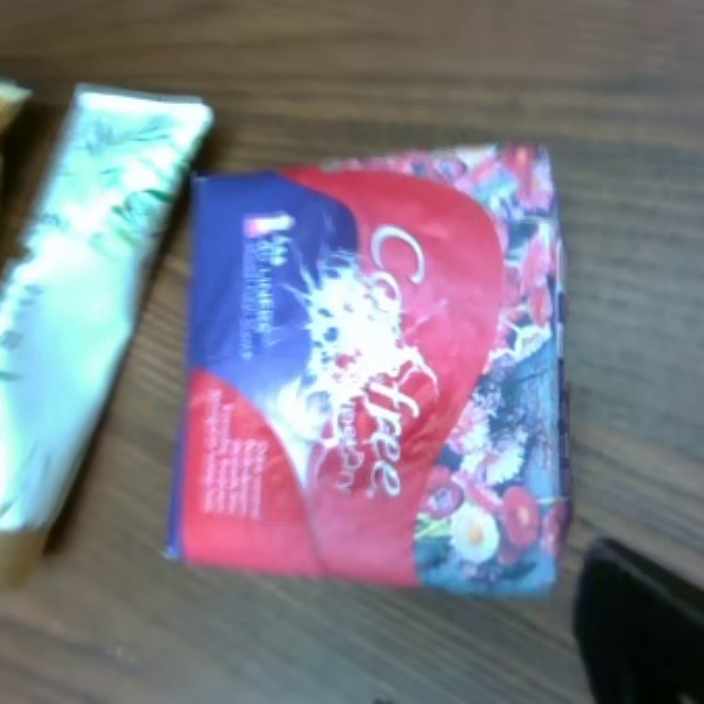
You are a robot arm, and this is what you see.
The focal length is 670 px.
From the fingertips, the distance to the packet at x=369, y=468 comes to 105 mm.
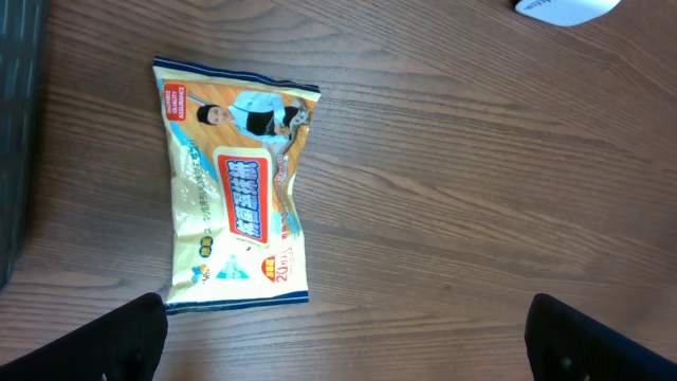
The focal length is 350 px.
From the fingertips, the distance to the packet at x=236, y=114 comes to 223 mm.
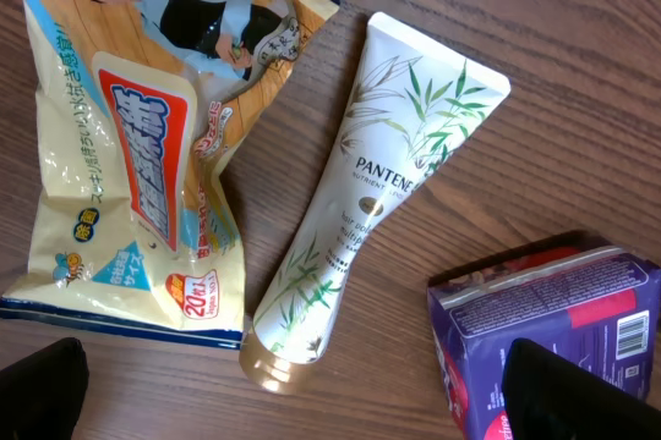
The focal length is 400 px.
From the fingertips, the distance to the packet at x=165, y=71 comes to 117 mm.
